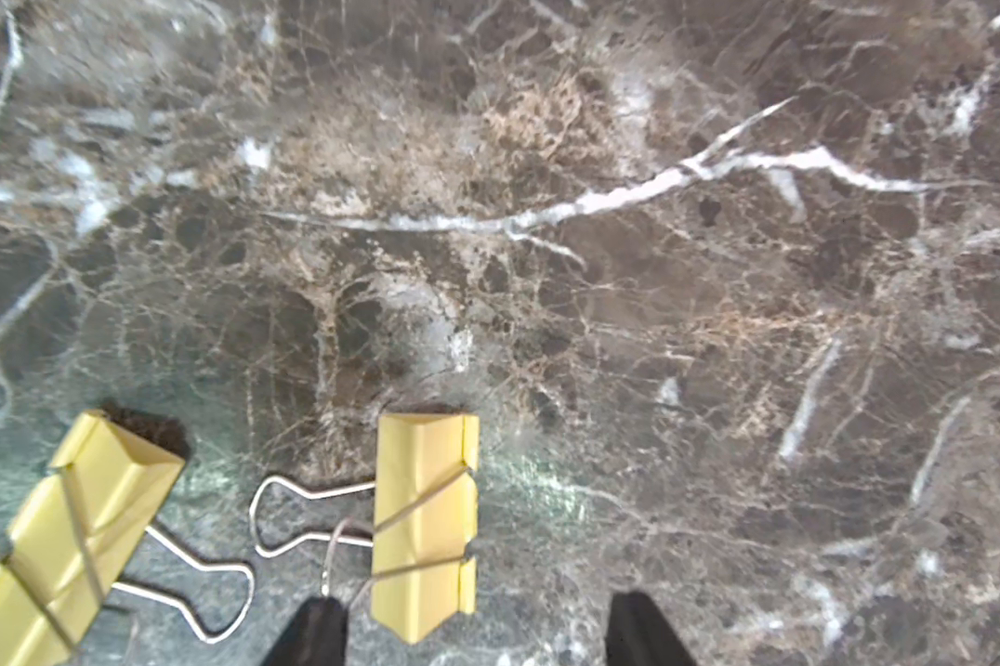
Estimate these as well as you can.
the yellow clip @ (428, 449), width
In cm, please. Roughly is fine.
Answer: Approx. 3cm
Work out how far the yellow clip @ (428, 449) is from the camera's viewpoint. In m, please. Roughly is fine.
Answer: Approx. 0.16m
